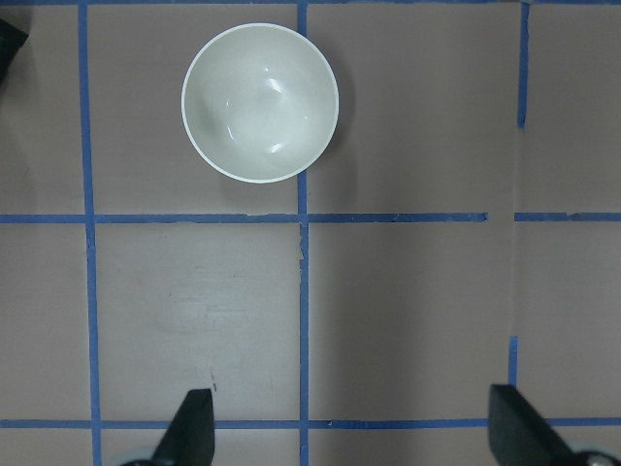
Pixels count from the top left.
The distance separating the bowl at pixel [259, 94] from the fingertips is 40.3 cm.
